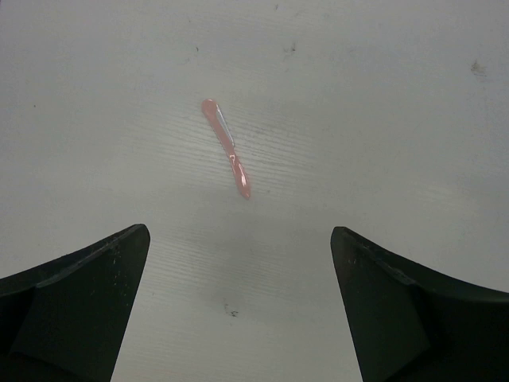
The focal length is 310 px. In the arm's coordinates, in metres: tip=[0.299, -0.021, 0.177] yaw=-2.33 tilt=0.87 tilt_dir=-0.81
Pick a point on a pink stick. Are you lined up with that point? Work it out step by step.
Pink stick: pixel (227, 148)
Where the gripper would land if it went straight down: (235, 211)
Error right in the picture ~ -0.008 m
Error up in the picture ~ 0.062 m
Picture right, in the arm's axes = (cos(yaw), sin(yaw)) = (cos(-2.33), sin(-2.33)) = (-0.688, -0.725)
Picture up, in the arm's axes = (-sin(yaw), cos(yaw)) = (0.725, -0.688)
Move = error right * picture right + error up * picture up = -0.008 * (-0.688, -0.725) + 0.062 * (0.725, -0.688) = (0.050, -0.037) m
New position = tip + move = (0.299, -0.021) + (0.050, -0.037) = (0.349, -0.058) m
Distance to move = sqrt(0.050**2 + (-0.037)**2) = 0.062 m
Lined up (within 0.02 m)? 0.062 >= 0.02, so no
